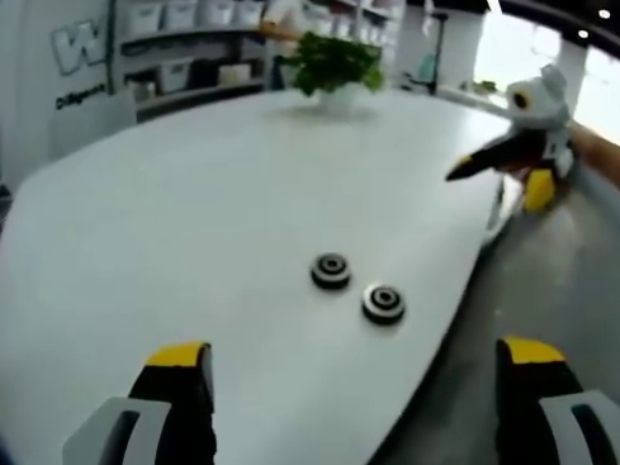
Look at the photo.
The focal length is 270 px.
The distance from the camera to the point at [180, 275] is 11.5 in.
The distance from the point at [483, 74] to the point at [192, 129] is 191.3 in.
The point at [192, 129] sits 29.7 in from the camera.
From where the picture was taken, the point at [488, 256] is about 12.8 in away.
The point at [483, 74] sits 131.8 in from the camera.
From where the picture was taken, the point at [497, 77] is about 126.2 in away.
